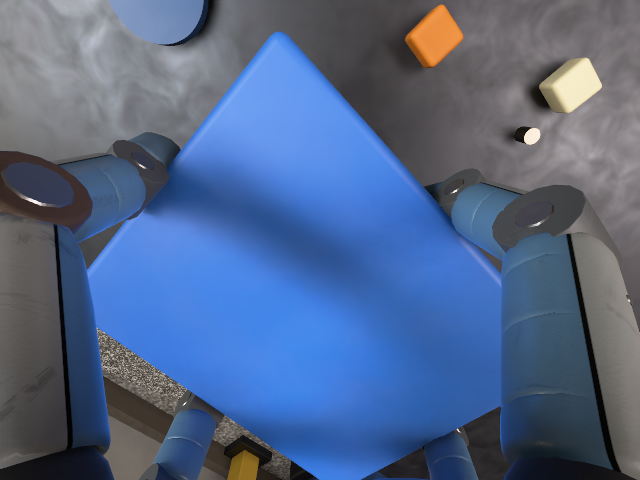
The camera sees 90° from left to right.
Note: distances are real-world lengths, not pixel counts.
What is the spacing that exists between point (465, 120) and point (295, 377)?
17.58 inches

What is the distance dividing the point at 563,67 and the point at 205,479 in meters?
2.583

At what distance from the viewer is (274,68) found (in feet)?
0.329

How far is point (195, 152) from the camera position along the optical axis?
112 mm

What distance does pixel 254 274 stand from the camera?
0.427 feet

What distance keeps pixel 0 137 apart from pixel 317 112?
1.960 ft

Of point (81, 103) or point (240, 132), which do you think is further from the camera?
point (81, 103)

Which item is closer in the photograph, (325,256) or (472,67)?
(325,256)

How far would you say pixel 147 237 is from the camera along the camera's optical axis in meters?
0.126

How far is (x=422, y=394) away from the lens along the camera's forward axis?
15.1 cm

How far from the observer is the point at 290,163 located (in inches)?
4.39

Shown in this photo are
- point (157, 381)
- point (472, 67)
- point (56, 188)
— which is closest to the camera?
point (56, 188)

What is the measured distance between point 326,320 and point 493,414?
0.798 metres

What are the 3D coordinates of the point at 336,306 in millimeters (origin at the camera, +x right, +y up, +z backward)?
(7, -28, -134)

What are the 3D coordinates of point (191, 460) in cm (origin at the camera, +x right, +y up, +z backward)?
(-5.7, -9.9, -14.3)

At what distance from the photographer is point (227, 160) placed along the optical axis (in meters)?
0.112

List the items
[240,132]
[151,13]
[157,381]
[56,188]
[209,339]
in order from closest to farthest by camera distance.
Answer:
[56,188], [240,132], [209,339], [151,13], [157,381]

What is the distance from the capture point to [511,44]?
419 millimetres

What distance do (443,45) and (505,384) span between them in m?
0.439

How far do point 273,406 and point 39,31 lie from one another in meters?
0.547

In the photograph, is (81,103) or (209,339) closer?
(209,339)

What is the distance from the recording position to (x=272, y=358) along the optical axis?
14.7 centimetres

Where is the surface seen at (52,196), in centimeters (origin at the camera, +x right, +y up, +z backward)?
(-5.9, 1.0, -7.0)
